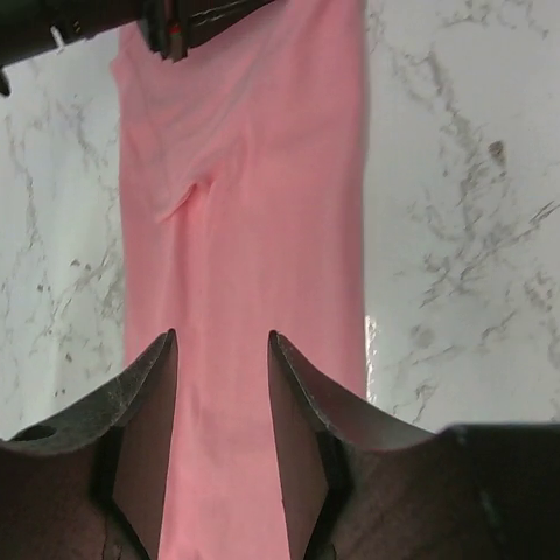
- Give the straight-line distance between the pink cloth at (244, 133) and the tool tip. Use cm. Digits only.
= 22.7
